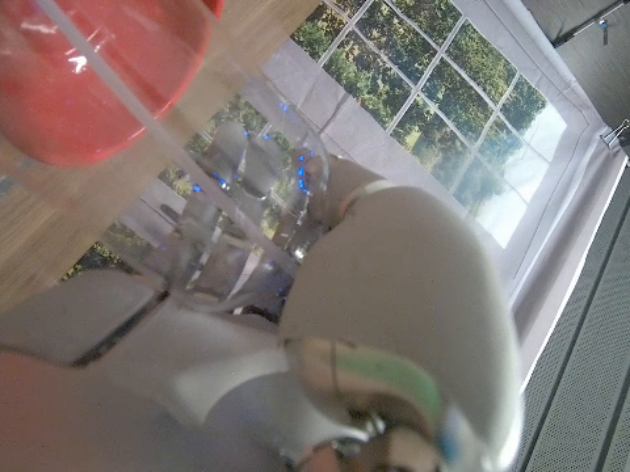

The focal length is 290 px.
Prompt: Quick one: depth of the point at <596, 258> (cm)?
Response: About 146.6 cm.

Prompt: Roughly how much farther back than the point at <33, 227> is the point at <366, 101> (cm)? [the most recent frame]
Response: My estimate is 36.0 cm.

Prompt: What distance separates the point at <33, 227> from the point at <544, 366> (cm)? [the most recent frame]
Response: About 171.2 cm.

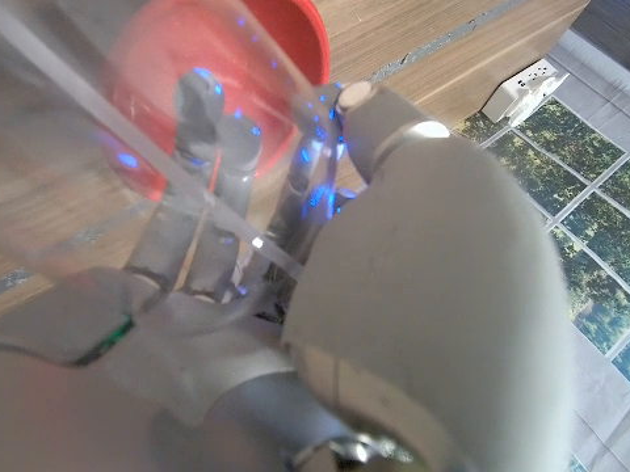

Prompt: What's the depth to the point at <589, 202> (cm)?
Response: I'd estimate 61.2 cm.

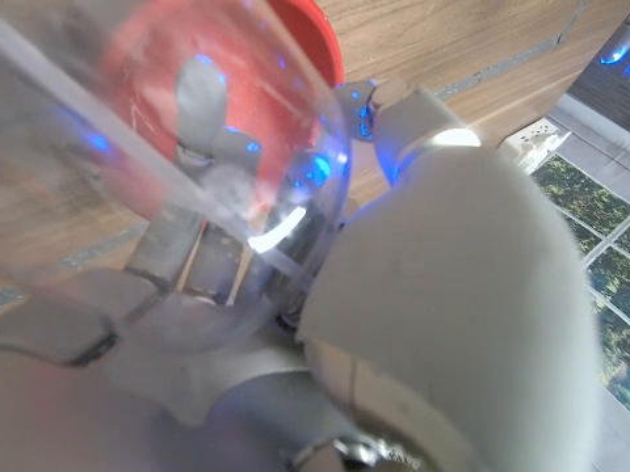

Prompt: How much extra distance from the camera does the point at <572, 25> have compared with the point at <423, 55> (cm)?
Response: by 14.2 cm

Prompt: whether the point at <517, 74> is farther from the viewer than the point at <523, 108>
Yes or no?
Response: no

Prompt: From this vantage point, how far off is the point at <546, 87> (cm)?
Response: Roughly 58.4 cm from the viewpoint.

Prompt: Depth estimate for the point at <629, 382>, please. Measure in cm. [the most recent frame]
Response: I'd estimate 46.7 cm.

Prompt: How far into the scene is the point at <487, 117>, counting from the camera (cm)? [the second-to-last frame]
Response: Close to 70.2 cm.

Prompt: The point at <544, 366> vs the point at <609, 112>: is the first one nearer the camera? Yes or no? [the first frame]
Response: yes

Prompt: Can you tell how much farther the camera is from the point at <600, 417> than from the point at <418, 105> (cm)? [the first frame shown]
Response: The gap is 39.0 cm.

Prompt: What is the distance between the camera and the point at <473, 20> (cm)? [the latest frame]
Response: The camera is 32.4 cm from the point at <473, 20>.

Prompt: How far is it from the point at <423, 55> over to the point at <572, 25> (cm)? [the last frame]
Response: Around 32.2 cm, point to point.

